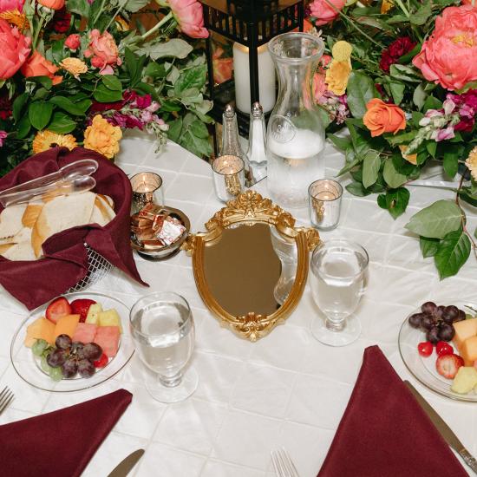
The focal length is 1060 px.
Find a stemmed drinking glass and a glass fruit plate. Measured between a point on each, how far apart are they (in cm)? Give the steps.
Stemmed drinking glass: pixel (165, 343), depth ≈ 129.0 cm
Glass fruit plate: pixel (77, 382), depth ≈ 137.8 cm
Difference across the image ≈ 13.4 cm
Depth difference = 137.8 − 129.0 = 8.8 cm
Distance = √(difference across the image² + depth difference²) = √(13.4² + 8.8²) = 16.0 cm
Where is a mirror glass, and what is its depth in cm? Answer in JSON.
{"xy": [250, 269], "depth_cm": 151.9}
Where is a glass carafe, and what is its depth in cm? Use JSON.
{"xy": [295, 121], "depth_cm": 155.8}
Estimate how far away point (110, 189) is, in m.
1.549
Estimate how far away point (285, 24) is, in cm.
163.9
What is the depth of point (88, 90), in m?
1.684
